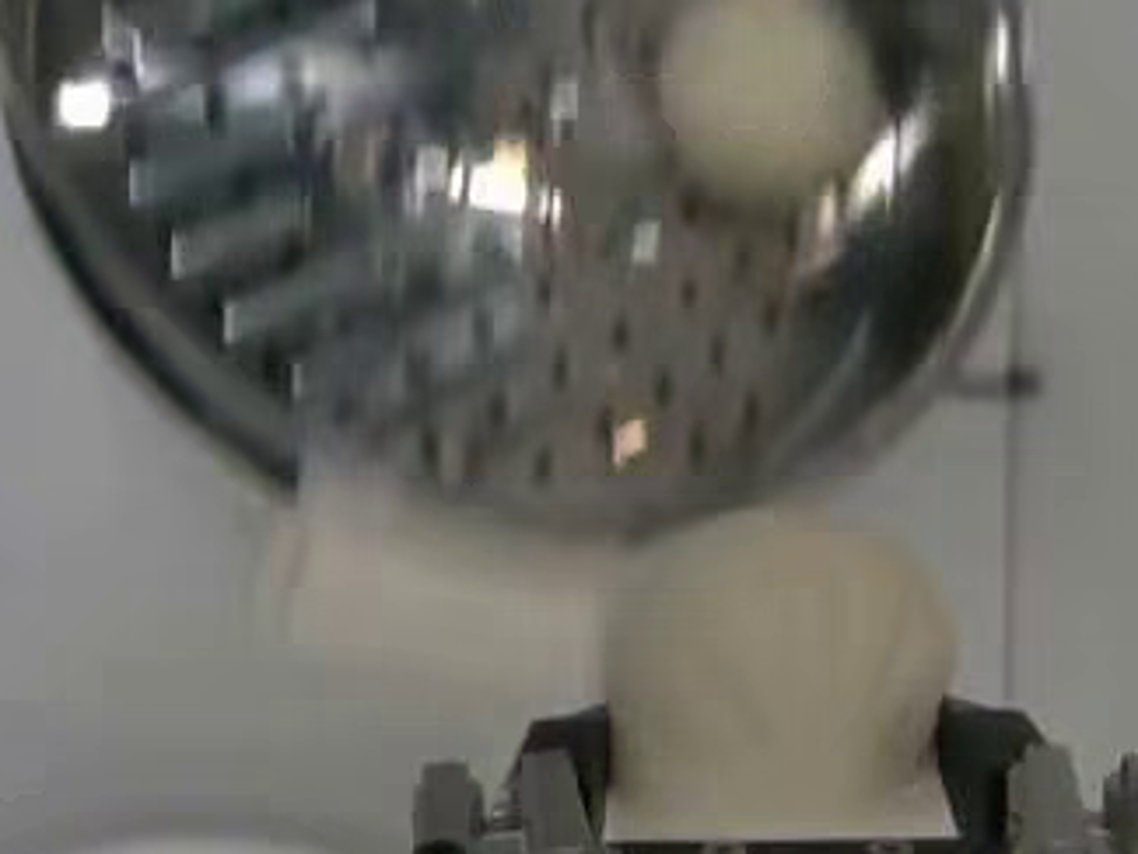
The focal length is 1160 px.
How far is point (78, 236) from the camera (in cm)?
30.3
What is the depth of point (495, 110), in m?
0.372
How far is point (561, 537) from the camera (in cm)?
31.1
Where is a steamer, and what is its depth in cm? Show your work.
Pixel: (302, 194)
Opposite edges: (19, 173), (1027, 173)
Size in the image = 1027 - 19 = 1008 px
True size: about 28.7 cm
Distance = focal length * true size / size in the image = 1160 * 28.7 / 1008 = 33.0 cm
